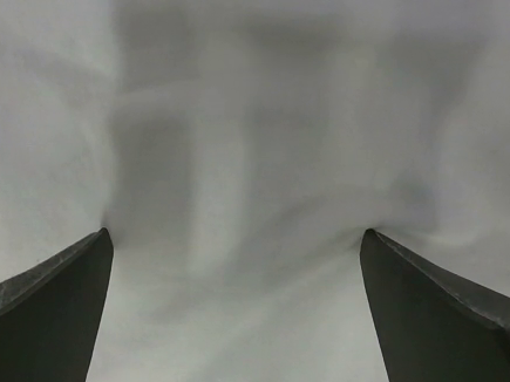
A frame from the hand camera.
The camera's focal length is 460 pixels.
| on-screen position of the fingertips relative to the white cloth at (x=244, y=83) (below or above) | below |
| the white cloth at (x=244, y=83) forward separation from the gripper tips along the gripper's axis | 2.3 cm |
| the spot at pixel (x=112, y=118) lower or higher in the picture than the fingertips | higher |
